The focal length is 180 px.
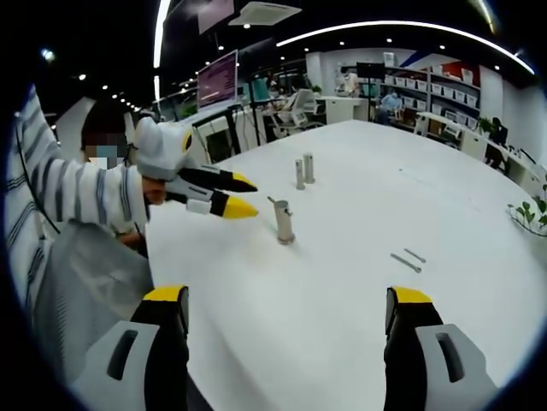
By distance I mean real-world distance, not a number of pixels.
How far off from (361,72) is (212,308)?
13.874 feet

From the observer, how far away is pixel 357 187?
36.0 centimetres

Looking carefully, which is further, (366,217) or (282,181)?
(282,181)

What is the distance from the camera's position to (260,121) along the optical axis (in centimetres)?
205.6

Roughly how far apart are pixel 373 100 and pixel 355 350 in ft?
14.204

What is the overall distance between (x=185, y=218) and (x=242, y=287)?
0.708 ft

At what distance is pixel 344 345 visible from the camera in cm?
13.7

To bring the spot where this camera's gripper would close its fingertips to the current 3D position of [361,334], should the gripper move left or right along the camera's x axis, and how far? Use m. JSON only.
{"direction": "right", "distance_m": 0.079}

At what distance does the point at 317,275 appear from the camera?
0.703 ft

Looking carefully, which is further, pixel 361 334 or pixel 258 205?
pixel 258 205

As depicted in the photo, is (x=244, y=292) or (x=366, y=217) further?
(x=366, y=217)

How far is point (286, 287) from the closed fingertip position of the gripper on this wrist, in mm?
86

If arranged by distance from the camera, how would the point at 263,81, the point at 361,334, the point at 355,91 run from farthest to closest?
1. the point at 355,91
2. the point at 263,81
3. the point at 361,334

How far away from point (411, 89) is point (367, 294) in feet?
17.280

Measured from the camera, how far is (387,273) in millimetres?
196

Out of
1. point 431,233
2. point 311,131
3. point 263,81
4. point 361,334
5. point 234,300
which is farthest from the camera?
point 263,81

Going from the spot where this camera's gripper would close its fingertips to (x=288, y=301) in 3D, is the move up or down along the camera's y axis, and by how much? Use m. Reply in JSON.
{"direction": "down", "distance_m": 0.044}

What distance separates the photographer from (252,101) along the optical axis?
163.0 cm

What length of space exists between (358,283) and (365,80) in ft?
14.808

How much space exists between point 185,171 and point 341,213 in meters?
0.261

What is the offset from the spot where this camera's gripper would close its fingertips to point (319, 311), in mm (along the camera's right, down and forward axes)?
(37, 50, 49)

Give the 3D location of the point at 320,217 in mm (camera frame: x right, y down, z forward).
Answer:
(64, 12, 302)

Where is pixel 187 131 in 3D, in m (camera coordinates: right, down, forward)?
(-0.120, -0.099, 0.193)

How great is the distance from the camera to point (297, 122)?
2309 millimetres

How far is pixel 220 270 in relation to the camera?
0.772 ft

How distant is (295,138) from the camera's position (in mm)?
700

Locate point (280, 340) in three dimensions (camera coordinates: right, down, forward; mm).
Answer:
(-1, 135, 153)
